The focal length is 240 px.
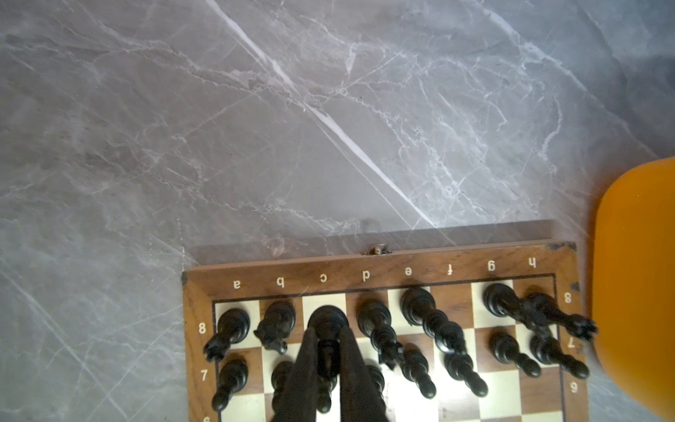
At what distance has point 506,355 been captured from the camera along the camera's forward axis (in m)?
0.135

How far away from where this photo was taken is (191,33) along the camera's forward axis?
0.155 metres

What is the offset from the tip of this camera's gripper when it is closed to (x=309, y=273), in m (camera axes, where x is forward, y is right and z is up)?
(0.047, -0.011, 0.014)

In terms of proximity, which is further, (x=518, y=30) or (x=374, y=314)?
(x=518, y=30)

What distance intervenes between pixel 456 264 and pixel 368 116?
0.340 ft

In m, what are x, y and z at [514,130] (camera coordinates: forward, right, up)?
(0.161, 0.126, 0.048)

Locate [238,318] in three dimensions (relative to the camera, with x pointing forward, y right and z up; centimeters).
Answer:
(13.3, -5.1, -5.8)

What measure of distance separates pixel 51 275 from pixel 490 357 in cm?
27.8

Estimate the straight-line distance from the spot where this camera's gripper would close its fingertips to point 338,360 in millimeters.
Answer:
9

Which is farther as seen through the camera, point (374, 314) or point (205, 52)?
point (205, 52)

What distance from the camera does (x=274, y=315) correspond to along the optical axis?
0.422ft

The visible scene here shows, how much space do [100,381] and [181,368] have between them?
0.051m

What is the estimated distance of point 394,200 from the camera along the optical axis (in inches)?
6.22

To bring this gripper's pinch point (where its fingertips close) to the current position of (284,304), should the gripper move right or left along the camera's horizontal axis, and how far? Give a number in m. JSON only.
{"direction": "left", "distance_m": 0.025}

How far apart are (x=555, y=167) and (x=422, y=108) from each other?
0.099 m

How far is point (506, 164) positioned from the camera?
0.527 feet

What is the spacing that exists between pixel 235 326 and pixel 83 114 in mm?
161

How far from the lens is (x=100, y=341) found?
0.152 meters

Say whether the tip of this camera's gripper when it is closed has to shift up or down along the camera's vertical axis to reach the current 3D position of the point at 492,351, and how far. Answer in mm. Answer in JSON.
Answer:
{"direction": "down", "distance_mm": 29}

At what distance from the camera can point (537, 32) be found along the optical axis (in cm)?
16.2

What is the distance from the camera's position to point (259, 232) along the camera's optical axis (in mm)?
155

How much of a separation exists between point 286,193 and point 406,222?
8.1 cm

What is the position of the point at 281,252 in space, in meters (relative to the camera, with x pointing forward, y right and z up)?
(0.153, -0.031, -0.028)

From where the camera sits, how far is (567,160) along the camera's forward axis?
0.162 metres

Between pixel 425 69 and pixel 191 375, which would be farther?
pixel 425 69
